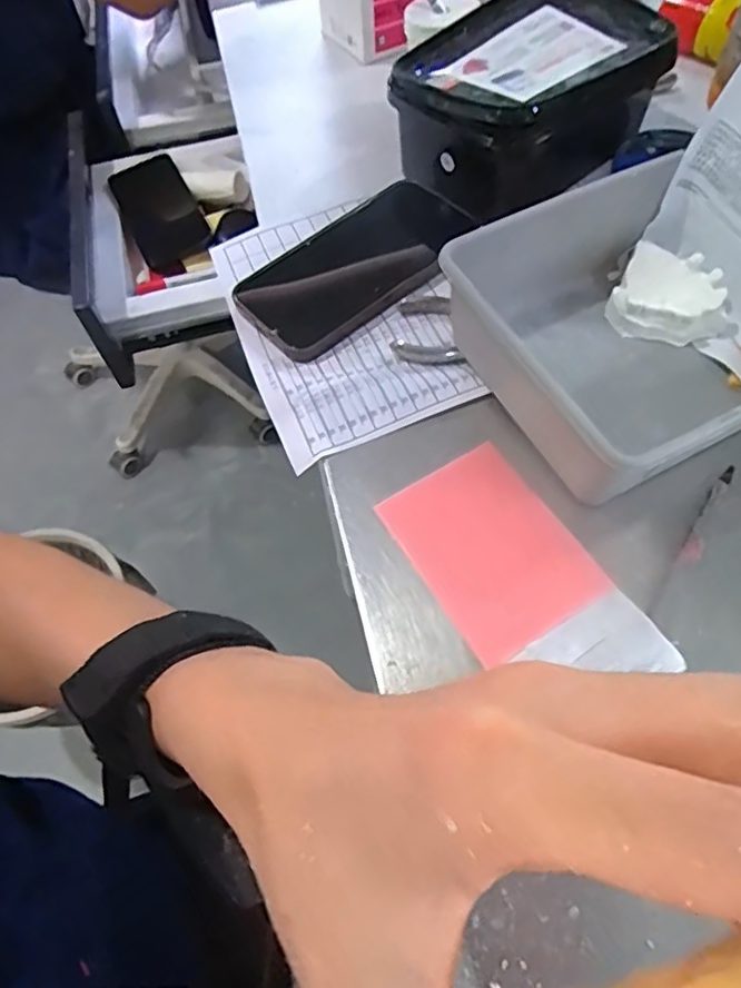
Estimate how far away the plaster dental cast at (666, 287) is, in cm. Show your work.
Opposite edges: (606, 304), (728, 304)
Real size parallel to the image plane: about 7.1 cm
Size in the image = 728 - 606 = 122 px
Focal length: about 650 px
Distance = focal length * real size / size in the image = 650 * 7.1 / 122 = 37.8 cm
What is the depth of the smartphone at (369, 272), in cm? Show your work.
Opposite edges: (262, 334), (450, 203)
Real size parallel to the image plane: about 15.3 cm
Size in the image = sqrt((450 - 262)^2 + (334 - 203)^2) = 229 px
Distance = focal length * real size / size in the image = 650 * 15.3 / 229 = 43.4 cm
